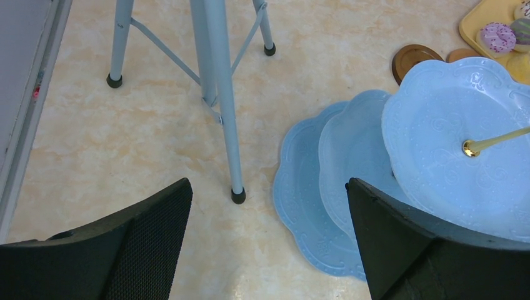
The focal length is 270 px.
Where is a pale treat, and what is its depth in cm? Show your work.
Location: (495, 35)
Edges: (486, 25), (508, 52)
Span in the image = sqrt((508 - 486)**2 + (52 - 25)**2) = 35 px
True span ~ 6.6 cm
Depth = focal length * true span / span in the image = 270 * 6.6 / 35 = 50.9 cm
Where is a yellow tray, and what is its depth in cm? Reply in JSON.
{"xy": [475, 22], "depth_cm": 55.2}
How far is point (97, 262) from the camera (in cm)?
6.8
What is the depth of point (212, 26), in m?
0.185
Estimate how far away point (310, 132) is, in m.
0.409
